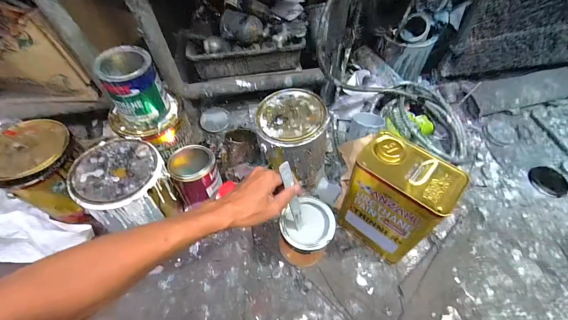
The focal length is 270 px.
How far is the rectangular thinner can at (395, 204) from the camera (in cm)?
55.4
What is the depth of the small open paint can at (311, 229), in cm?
58.6
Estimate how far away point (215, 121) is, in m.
0.875
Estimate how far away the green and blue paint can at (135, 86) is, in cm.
57.2
